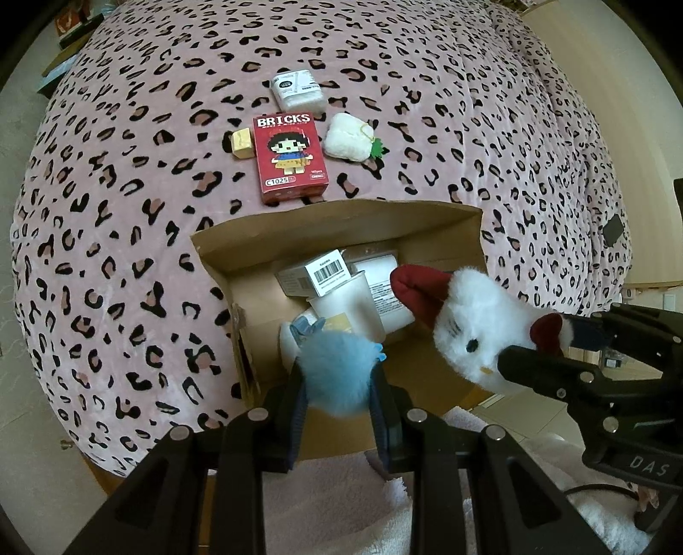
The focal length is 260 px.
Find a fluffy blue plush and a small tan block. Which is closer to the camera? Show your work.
Fluffy blue plush: at (337, 372), depth ≈ 10.4 cm
Small tan block: at (242, 143), depth ≈ 27.8 cm
Comparison: 10.4 < 27.8
Answer: fluffy blue plush
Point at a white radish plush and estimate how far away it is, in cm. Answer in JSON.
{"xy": [348, 139], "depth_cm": 30.9}
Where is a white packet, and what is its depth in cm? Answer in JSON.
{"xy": [297, 90], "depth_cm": 28.5}
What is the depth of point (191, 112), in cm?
27.5
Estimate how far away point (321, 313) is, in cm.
26.7
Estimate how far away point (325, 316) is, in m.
0.265
